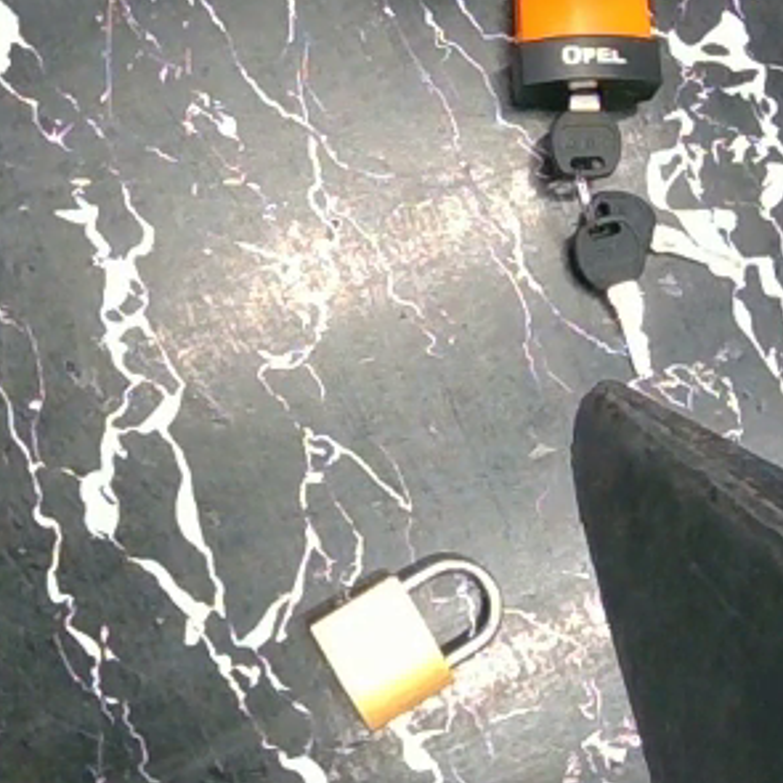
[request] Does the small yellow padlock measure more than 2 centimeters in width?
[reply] yes
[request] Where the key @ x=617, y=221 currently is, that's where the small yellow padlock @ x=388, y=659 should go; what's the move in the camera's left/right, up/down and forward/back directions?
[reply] 7.8 centimeters to the right, 13.3 centimeters up and 3.0 centimeters forward
